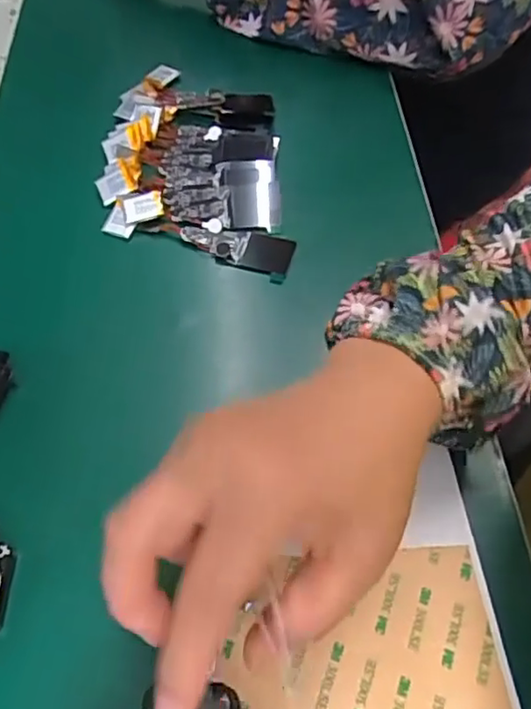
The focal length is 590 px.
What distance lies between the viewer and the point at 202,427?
8.55 inches

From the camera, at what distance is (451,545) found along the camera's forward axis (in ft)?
0.91

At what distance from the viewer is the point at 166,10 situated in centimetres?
55.4

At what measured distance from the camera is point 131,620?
0.19m

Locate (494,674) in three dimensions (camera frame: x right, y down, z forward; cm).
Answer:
(9.2, 12.9, 24.9)

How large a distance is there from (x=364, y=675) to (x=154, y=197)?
28.3cm

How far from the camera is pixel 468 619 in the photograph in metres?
0.26

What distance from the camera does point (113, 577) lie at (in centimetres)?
18.6

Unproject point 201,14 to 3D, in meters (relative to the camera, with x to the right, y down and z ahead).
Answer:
(-0.062, -0.316, 0.546)

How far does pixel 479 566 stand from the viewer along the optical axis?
0.27 metres

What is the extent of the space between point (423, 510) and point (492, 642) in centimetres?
5.8

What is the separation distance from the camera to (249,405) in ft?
0.76

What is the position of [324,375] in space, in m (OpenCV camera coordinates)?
(0.024, 0.008, 0.249)

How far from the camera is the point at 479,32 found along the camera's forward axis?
0.42 meters

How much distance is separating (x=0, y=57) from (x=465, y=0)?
1.156 feet

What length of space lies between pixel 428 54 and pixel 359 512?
364mm

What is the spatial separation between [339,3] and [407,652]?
421mm

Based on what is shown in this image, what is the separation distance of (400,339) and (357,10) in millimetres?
306
